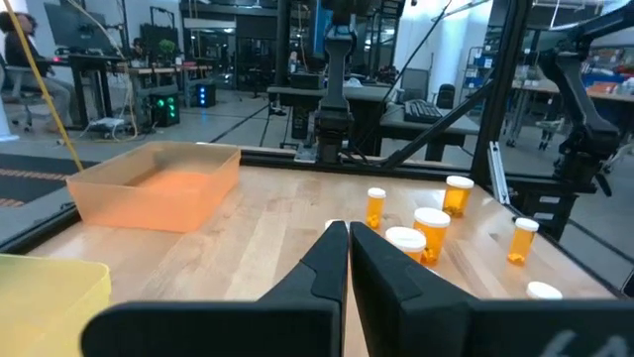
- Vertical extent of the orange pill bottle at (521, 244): 0.06 meters
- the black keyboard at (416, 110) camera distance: 1.23 meters
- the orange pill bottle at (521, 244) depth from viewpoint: 0.43 meters
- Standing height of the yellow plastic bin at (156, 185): 0.07 meters
